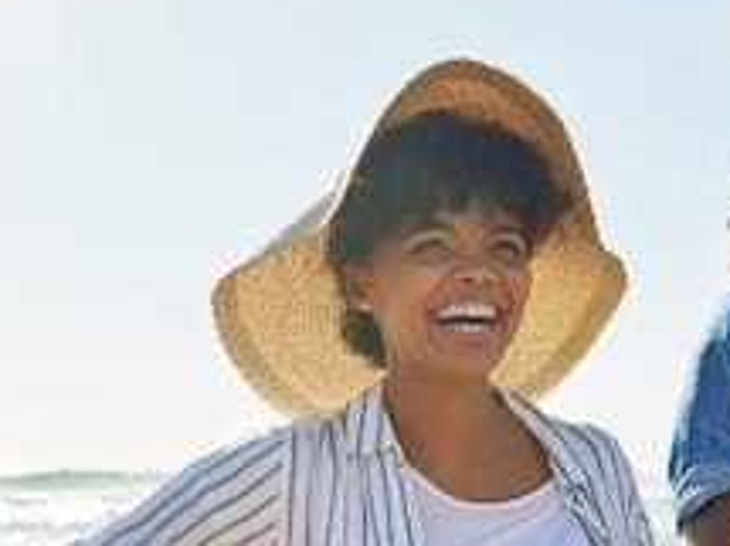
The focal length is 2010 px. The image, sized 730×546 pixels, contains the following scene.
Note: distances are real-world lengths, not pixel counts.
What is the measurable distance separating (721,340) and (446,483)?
2.48 feet

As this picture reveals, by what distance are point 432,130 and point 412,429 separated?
1.43ft

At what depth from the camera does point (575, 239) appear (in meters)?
3.18

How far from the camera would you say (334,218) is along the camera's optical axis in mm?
2958

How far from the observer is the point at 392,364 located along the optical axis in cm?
291

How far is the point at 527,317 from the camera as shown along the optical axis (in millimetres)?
3302

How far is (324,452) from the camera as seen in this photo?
271 centimetres

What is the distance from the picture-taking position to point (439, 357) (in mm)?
2803

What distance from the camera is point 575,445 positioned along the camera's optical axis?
287 centimetres

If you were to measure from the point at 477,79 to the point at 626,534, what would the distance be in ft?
2.29

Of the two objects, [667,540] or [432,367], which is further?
[667,540]

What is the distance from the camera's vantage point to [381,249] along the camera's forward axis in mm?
2890

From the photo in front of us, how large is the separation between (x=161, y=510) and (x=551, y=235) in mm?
862

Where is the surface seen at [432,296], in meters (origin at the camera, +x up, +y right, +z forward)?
(-0.03, 0.09, 2.82)

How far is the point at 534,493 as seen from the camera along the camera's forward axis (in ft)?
9.17

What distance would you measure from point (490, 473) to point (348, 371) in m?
0.43

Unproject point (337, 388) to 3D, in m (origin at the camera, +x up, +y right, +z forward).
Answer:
(-0.18, -0.04, 3.20)

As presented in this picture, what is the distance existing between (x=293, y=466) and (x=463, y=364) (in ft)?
0.96

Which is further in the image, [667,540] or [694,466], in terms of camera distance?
[667,540]

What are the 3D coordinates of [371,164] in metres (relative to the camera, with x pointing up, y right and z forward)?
(0.16, 0.01, 2.92)
